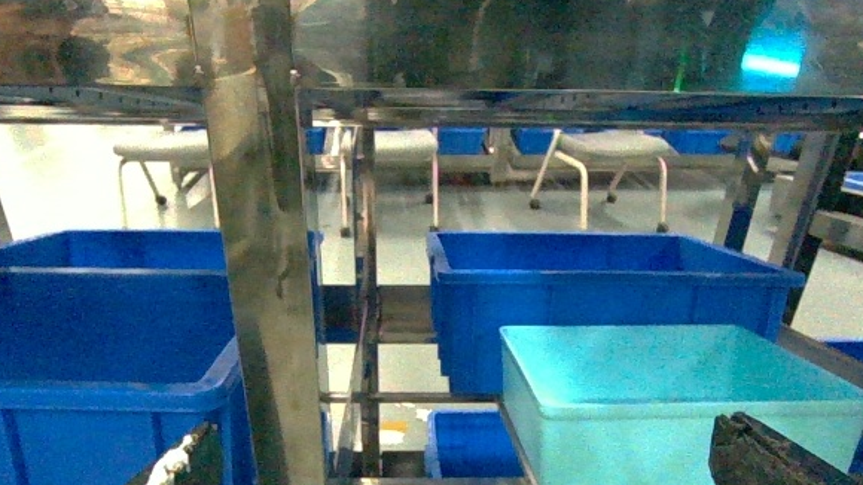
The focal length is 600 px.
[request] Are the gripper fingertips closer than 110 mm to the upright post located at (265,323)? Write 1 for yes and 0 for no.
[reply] 0
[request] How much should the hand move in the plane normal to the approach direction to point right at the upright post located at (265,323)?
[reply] 76 mm to the left / 76 mm down
